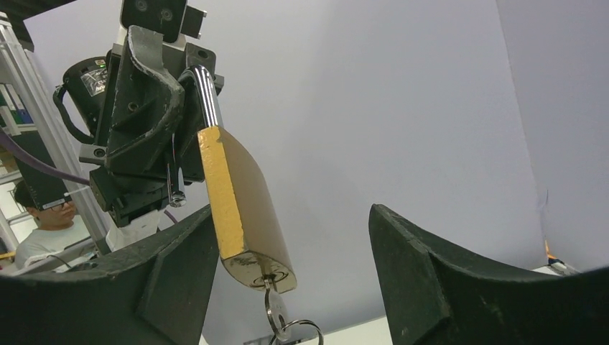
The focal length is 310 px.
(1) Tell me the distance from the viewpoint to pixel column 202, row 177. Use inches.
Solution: Approx. 7.8 inches.
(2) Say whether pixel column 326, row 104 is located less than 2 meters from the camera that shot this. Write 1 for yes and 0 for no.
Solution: 1
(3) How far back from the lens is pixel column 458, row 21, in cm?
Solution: Approx. 67.7 centimeters.
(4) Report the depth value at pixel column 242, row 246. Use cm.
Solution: Approx. 9.1 centimeters.
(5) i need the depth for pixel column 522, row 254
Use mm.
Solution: Approx. 803 millimeters.
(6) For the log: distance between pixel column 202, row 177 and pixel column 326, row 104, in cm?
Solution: Approx. 54.4 centimeters.
